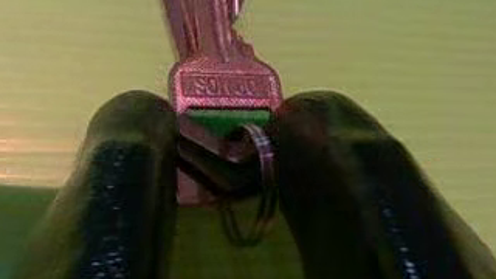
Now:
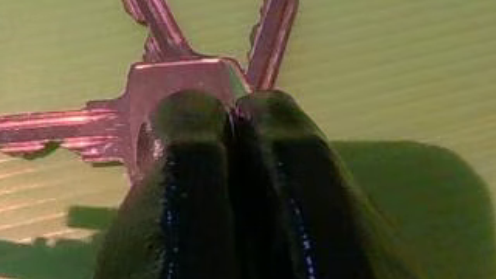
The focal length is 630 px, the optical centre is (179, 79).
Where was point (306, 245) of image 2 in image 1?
on the gripper
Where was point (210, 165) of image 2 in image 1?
on the gripper
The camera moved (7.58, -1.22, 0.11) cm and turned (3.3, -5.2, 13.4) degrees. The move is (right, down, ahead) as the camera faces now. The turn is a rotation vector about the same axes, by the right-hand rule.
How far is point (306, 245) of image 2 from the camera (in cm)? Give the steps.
Same point in image 1: it moves with the camera, so can't triangulate
Estimated depth: about 6.5 cm
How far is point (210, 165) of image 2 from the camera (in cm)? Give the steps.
Same point in image 1: it moves with the camera, so can't triangulate
Estimated depth: about 7.5 cm
